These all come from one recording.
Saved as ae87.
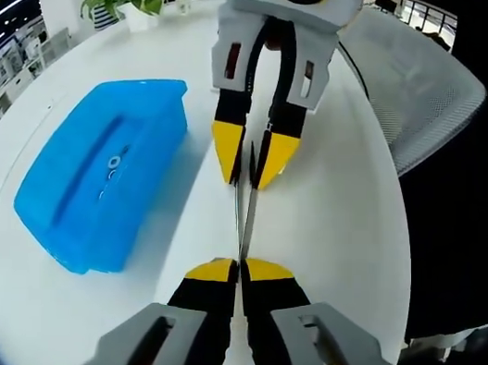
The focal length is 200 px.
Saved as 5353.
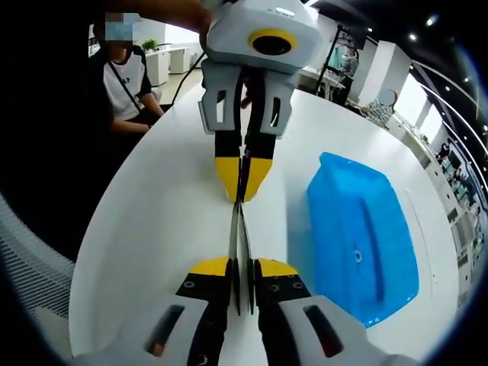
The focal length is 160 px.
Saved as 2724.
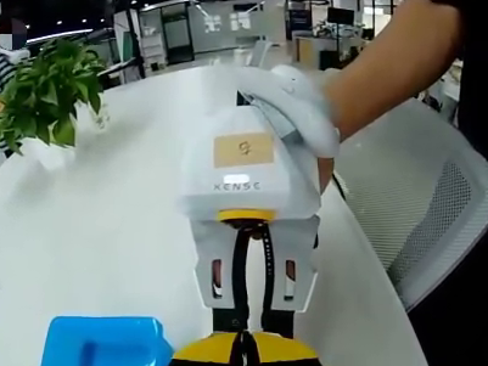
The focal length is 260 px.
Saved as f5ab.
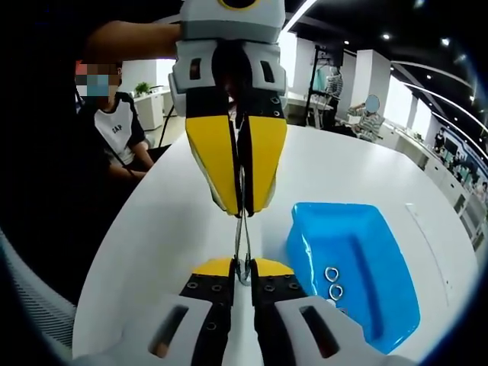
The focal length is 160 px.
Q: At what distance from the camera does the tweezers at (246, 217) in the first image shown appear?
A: about 144 millimeters
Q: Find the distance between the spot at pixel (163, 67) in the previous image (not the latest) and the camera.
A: about 5455 millimeters
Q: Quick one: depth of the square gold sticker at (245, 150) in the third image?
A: about 107 millimeters
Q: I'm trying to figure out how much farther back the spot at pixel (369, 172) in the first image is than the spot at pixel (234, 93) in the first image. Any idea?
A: about 51 millimeters
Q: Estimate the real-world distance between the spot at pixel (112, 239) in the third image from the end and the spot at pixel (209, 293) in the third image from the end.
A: about 119 millimeters
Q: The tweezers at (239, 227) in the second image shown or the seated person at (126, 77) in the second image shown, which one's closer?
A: the tweezers
